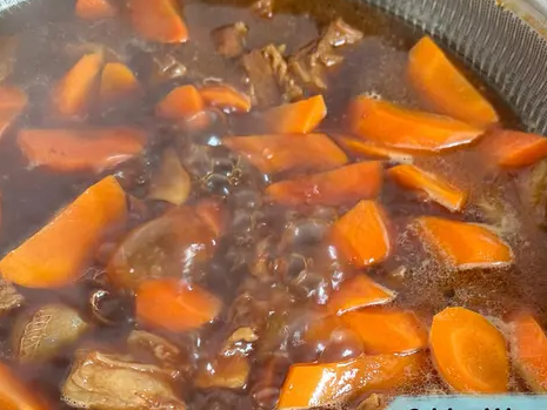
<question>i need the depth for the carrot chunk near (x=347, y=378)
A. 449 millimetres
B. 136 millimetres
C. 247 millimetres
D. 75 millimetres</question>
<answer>A</answer>
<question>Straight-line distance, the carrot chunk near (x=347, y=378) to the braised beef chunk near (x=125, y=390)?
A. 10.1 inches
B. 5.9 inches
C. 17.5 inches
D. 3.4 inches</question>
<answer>D</answer>
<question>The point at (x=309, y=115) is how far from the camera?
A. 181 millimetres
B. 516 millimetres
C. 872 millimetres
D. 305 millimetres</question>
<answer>B</answer>
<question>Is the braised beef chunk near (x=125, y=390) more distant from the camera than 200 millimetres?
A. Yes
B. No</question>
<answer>A</answer>
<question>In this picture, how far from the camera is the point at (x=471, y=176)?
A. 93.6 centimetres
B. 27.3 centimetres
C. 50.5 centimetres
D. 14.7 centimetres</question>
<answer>C</answer>
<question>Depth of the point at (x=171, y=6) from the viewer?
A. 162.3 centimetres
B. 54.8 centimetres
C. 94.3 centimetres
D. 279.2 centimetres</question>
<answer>B</answer>
